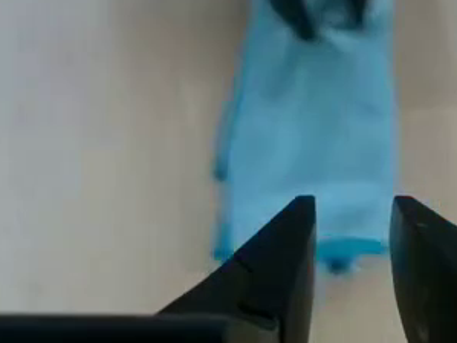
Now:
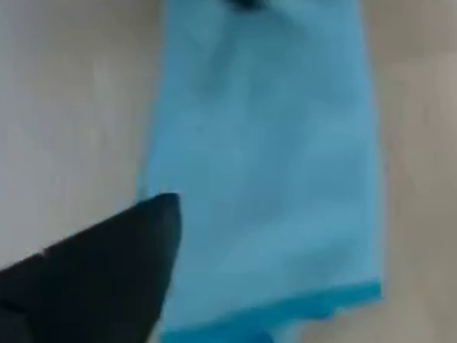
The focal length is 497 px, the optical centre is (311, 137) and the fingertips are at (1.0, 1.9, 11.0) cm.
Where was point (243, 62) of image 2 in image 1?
[301, 75]
